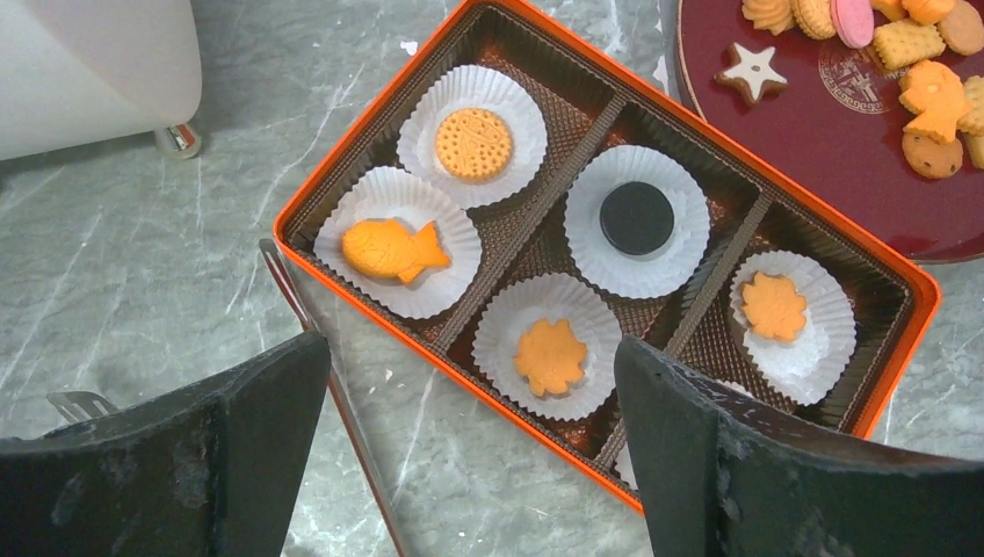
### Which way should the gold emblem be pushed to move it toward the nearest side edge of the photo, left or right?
right

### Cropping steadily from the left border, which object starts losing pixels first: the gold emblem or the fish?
the fish

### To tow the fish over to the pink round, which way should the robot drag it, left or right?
right

